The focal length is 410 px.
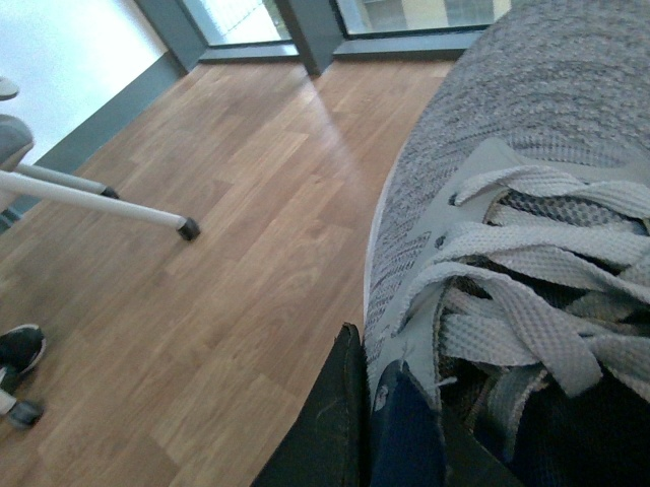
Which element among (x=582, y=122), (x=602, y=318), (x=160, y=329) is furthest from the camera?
(x=160, y=329)

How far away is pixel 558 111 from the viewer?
10.7cm

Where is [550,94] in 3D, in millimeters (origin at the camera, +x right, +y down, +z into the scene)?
(63, -43, 112)

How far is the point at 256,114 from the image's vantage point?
141.9 cm

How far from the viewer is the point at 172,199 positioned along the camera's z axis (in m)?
1.238

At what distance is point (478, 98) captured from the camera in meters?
0.123

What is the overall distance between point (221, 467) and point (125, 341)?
1.372 ft

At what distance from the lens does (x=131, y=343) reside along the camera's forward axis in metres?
0.882

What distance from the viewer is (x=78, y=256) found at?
1.250 m

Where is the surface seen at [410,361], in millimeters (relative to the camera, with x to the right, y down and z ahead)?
(14, 19, 68)

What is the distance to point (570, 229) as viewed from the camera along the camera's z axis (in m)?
0.075

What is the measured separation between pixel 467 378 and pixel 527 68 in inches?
4.01

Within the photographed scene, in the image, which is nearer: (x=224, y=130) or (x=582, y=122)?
(x=582, y=122)

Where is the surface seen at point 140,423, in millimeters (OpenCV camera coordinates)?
(-336, 318, 733)

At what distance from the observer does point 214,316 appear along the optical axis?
2.727ft

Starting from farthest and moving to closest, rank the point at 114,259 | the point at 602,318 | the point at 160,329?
1. the point at 114,259
2. the point at 160,329
3. the point at 602,318

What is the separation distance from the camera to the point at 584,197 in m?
0.082

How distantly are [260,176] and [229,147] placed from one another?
0.906 ft

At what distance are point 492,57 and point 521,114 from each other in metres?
0.043

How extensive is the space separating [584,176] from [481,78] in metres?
0.059

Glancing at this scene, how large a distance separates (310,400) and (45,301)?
1340 mm

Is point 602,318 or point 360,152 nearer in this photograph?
point 602,318
